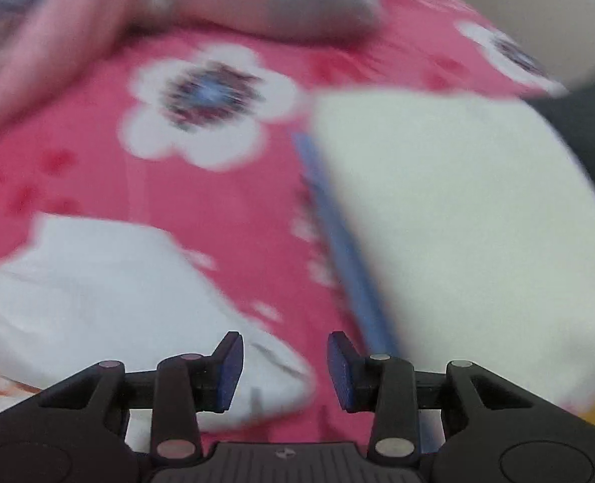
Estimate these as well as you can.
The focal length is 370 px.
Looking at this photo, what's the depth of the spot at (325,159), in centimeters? 27.5 centimeters
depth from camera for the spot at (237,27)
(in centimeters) 50.8 centimeters
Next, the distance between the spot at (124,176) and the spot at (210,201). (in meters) 0.116 meters
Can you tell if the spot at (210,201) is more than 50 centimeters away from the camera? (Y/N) N
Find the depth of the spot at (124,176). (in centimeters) 39.5 centimeters
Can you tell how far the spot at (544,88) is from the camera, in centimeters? 51.2 centimeters
